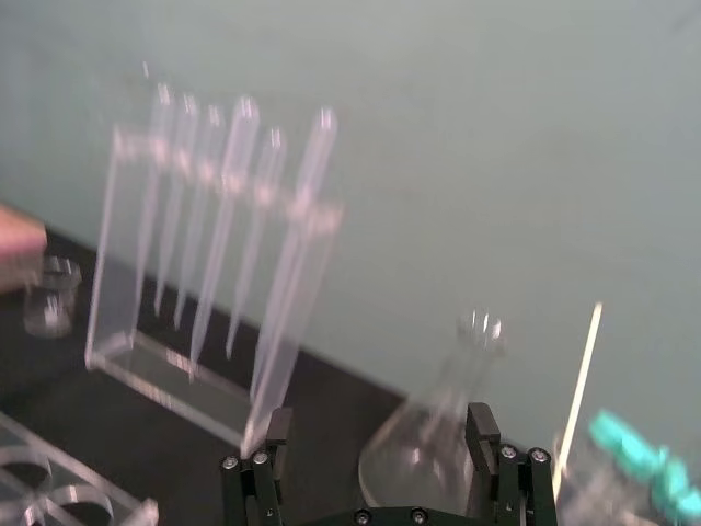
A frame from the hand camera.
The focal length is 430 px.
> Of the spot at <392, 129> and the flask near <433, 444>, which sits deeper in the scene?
the spot at <392, 129>
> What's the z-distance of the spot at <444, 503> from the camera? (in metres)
Around 0.291 m.
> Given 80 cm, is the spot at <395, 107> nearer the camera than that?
yes
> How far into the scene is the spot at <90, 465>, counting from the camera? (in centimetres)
The camera is 26.7 cm from the spot at <90, 465>.
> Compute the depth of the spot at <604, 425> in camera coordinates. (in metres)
Estimated at 0.292 m.
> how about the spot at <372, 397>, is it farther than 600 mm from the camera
no
